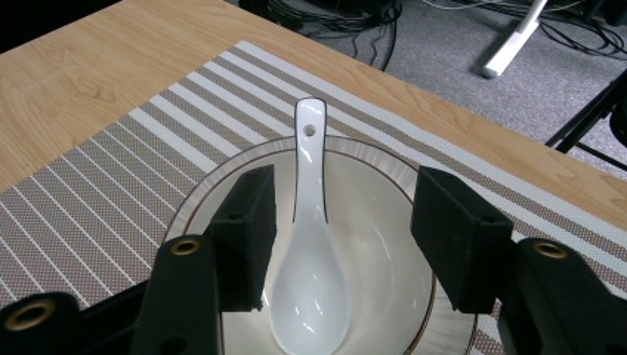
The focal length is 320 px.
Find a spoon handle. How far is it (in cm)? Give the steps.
Location: (308, 159)
Opposite edges: (297, 160), (323, 160)
Apparent size = 323 - 297 = 26 px
Physical size ≈ 1.3 cm
Distance = focal length × physical size / apparent size = 320 × 1.3 / 26 = 16.0 cm
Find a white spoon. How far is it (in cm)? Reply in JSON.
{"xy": [309, 306], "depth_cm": 17.3}
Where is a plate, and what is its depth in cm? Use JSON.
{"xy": [374, 188], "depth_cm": 17.2}
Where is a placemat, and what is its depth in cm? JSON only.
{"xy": [87, 212], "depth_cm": 23.6}
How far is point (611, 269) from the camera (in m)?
0.212
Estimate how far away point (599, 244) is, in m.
0.223
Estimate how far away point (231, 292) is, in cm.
7.6
